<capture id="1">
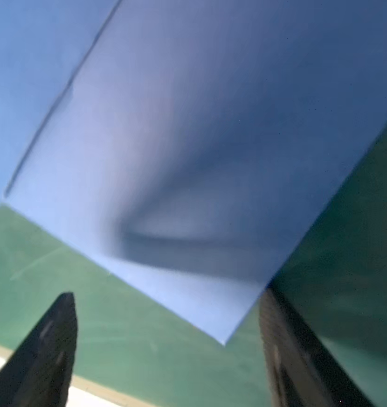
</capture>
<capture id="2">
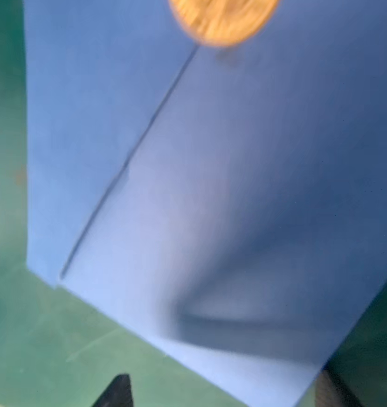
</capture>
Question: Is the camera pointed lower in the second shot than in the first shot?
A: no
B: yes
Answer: A

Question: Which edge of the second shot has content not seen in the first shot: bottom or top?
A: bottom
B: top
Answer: B

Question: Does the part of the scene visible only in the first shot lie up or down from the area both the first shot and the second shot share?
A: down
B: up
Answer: A

